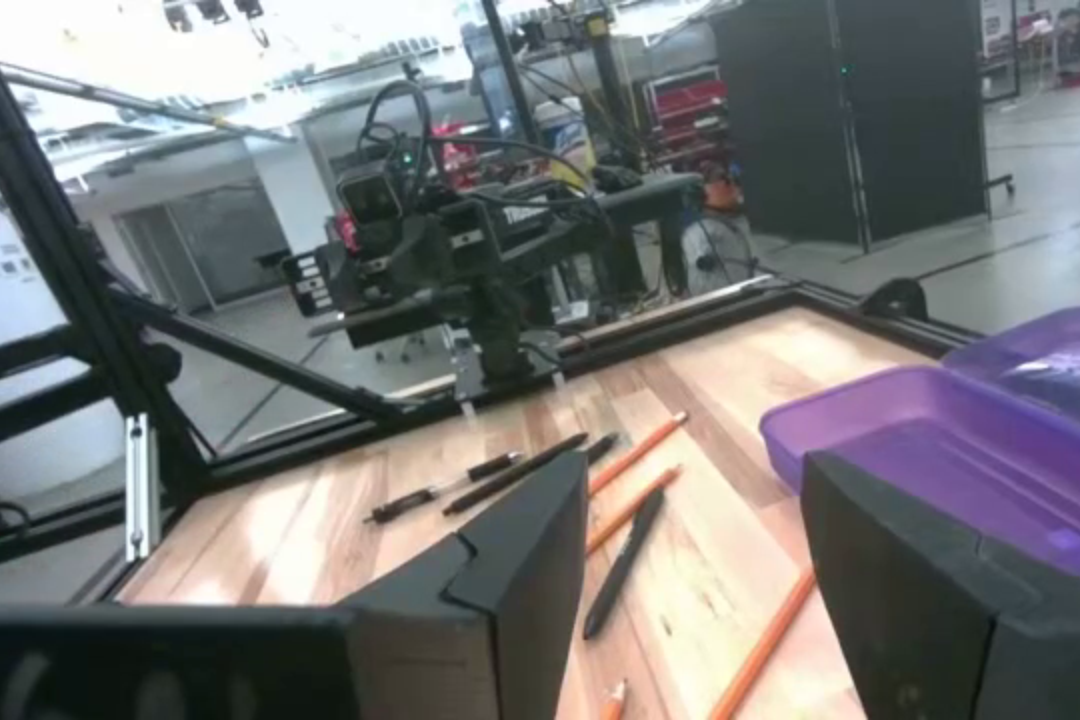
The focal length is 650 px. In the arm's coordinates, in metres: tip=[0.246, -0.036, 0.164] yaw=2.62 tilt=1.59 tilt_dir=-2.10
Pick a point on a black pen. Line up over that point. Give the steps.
Black pen: pixel (607, 597)
Going straight down, the gripper lands: below the picture
Error right in the picture ≈ -0.068 m
Error up in the picture ≈ 0.212 m
Picture right, in the arm's axes = (cos(yaw), sin(yaw)) = (cos(2.62), sin(2.62)) = (-0.867, 0.498)
Picture up, in the arm's axes = (-sin(yaw), cos(yaw)) = (-0.498, -0.867)
Move = error right · picture right + error up · picture up = -0.068 · (-0.867, 0.498) + 0.212 · (-0.498, -0.867) = (-0.047, -0.218) m
New position = tip + move = (0.246, -0.036) + (-0.047, -0.218) = (0.199, -0.254) m
Length of the move = √((-0.047)² + (-0.218)²) = 0.223 m
Lined up to begin with (within 0.02 m)? 0.223 ≥ 0.02, so no
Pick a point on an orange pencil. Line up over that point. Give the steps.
Orange pencil: pixel (789, 617)
Going straight down, the gripper lands: below the picture
Error right in the picture ≈ 0.029 m
Error up in the picture ≈ 0.171 m
Picture right, in the arm's axes = (cos(yaw), sin(yaw)) = (cos(2.62), sin(2.62)) = (-0.867, 0.498)
Picture up, in the arm's axes = (-sin(yaw), cos(yaw)) = (-0.498, -0.867)
Move = error right · picture right + error up · picture up = 0.029 · (-0.867, 0.498) + 0.171 · (-0.498, -0.867) = (-0.110, -0.134) m
New position = tip + move = (0.246, -0.036) + (-0.110, -0.134) = (0.136, -0.170) m
Length of the move = √((-0.110)² + (-0.134)²) = 0.173 m
Lined up to begin with (within 0.02 m)? 0.173 ≥ 0.02, so no
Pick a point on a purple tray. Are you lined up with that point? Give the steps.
Purple tray: pixel (1047, 487)
Going straight down, the gripper lands: below the picture
Error right in the picture ≈ 0.189 m
Error up in the picture ≈ 0.226 m
Picture right, in the arm's axes = (cos(yaw), sin(yaw)) = (cos(2.62), sin(2.62)) = (-0.867, 0.498)
Picture up, in the arm's axes = (-sin(yaw), cos(yaw)) = (-0.498, -0.867)
Move = error right · picture right + error up · picture up = 0.189 · (-0.867, 0.498) + 0.226 · (-0.498, -0.867) = (-0.276, -0.102) m
New position = tip + move = (0.246, -0.036) + (-0.276, -0.102) = (-0.030, -0.138) m
Length of the move = √((-0.276)² + (-0.102)²) = 0.294 m
Lined up (within 0.02 m)? 0.294 ≥ 0.02, so no
